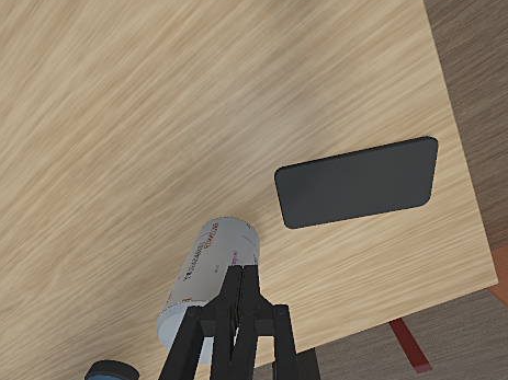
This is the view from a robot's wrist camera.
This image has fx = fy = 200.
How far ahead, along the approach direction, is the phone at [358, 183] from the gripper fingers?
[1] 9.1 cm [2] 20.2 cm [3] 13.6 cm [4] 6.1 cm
1
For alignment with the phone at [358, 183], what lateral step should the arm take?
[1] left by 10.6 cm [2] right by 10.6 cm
2
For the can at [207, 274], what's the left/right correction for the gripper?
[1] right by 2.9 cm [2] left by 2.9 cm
2
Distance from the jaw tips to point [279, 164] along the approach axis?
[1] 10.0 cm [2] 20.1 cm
1
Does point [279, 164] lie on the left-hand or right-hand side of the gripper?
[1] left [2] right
2
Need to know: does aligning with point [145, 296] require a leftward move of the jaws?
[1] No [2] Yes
2
